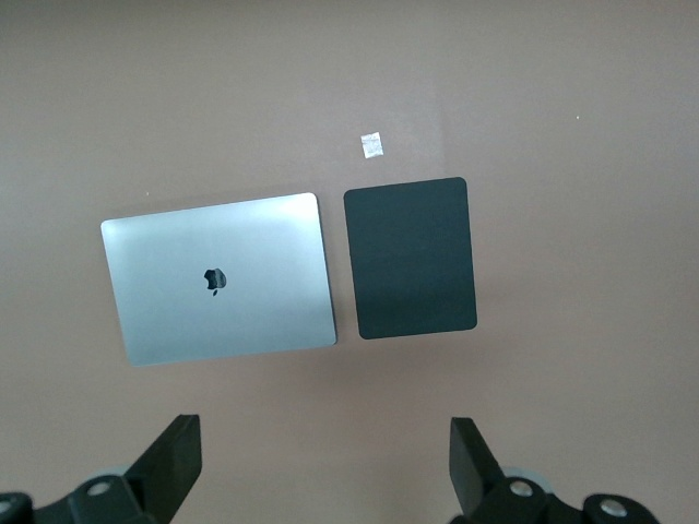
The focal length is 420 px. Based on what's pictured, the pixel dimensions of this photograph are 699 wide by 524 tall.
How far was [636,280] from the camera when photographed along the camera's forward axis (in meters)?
0.561

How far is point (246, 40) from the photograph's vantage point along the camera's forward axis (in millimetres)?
541

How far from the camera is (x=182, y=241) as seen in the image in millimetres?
577

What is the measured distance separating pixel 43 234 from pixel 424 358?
0.569 m

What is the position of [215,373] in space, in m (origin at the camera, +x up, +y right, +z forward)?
(-0.156, -0.200, 0.614)

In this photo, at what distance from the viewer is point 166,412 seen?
0.628 metres

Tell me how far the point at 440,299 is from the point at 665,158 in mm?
337

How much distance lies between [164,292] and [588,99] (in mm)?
616

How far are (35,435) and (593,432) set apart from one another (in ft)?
2.733

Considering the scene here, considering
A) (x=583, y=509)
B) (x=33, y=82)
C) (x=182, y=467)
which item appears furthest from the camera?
(x=33, y=82)

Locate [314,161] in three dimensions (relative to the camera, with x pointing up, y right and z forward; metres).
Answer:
(0.140, -0.051, 0.560)

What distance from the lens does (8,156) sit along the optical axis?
0.582 meters

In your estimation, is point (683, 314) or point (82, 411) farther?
point (82, 411)

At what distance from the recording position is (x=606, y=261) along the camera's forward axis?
0.560m

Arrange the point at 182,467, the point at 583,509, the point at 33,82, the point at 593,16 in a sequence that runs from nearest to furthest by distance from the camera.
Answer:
1. the point at 583,509
2. the point at 182,467
3. the point at 593,16
4. the point at 33,82

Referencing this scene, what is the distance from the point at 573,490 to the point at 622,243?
363 millimetres

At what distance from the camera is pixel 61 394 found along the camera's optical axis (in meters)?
0.633

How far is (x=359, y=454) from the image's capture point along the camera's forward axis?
621mm

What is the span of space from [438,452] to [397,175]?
0.401 m

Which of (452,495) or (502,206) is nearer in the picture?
(502,206)

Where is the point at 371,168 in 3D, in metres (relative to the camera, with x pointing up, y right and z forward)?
(0.129, 0.025, 0.558)

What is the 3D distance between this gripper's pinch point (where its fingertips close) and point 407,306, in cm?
42.7

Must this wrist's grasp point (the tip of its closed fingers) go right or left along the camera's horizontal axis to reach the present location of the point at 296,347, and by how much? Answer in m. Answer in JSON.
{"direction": "left", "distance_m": 0.069}

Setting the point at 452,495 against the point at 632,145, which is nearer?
the point at 632,145

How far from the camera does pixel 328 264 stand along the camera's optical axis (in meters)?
0.580

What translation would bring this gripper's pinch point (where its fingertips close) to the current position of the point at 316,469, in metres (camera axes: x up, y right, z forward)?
(-0.241, -0.044, 0.464)

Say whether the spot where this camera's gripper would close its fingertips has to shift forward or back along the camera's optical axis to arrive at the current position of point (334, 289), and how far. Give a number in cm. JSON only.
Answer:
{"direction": "forward", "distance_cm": 42.1}
